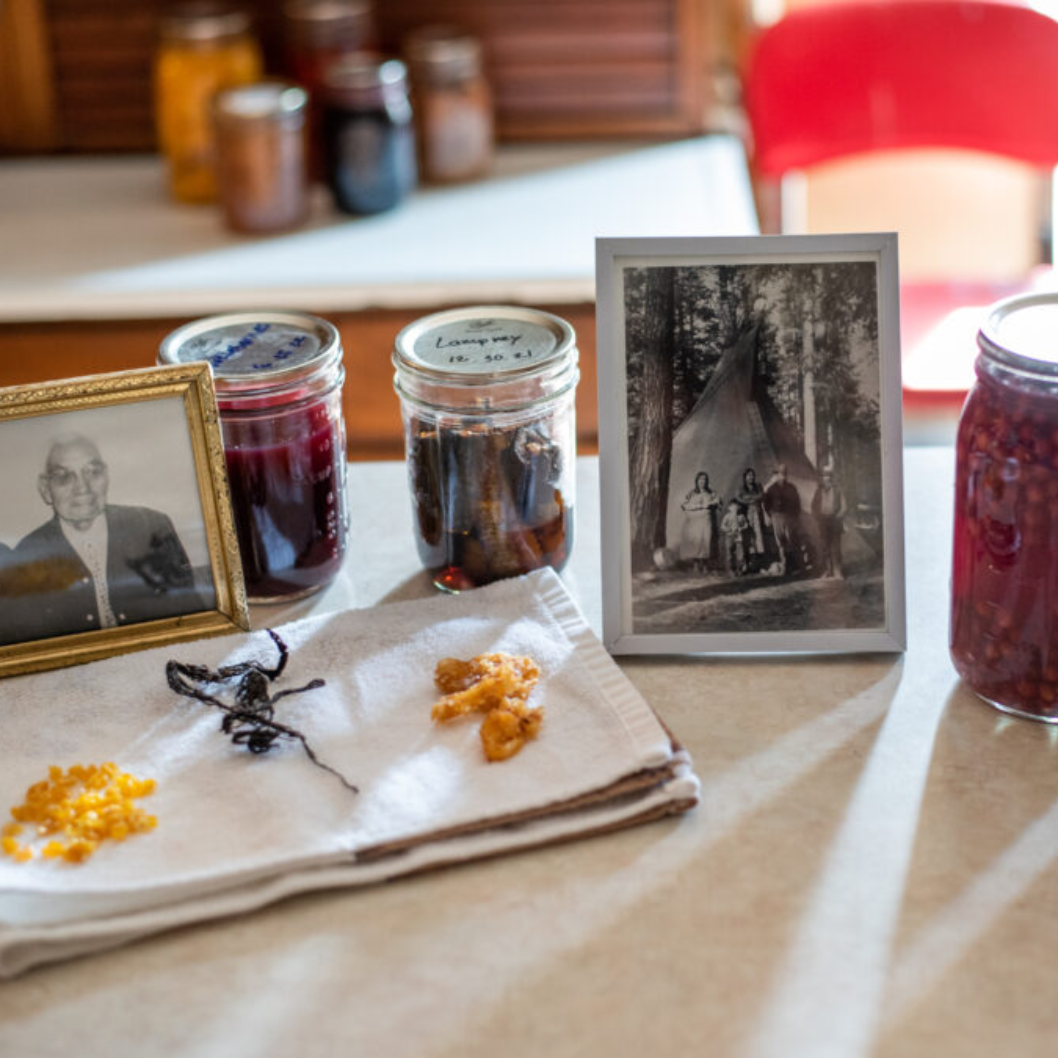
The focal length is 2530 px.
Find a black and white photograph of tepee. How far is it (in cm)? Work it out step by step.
Location: (760, 455)
Edges: (757, 240), (770, 648)
Size in pixels = sqrt((770 - 757)^2 + (648 - 240)^2) = 408 px
Real size ≈ 17.8 cm
Depth = focal length * real size / size in pixels = 2530 * 17.8 / 408 = 110.4 cm
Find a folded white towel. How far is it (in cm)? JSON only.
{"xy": [282, 789], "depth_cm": 100.5}
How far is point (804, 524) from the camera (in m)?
1.11
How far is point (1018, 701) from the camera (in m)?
1.06
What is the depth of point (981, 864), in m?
0.98
